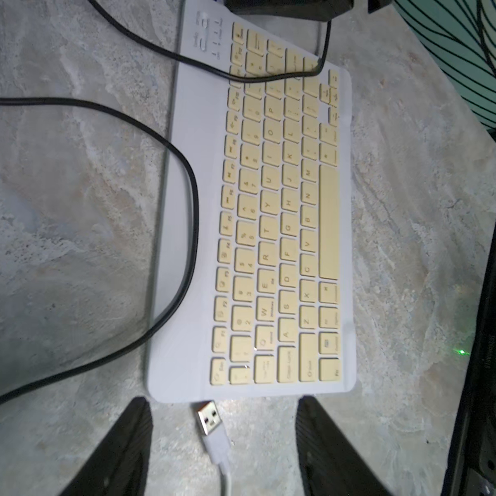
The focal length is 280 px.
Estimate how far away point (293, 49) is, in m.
0.222
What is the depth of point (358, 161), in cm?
23.8
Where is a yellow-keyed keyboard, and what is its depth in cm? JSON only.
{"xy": [275, 342], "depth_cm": 18.1}
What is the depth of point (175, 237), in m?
0.164
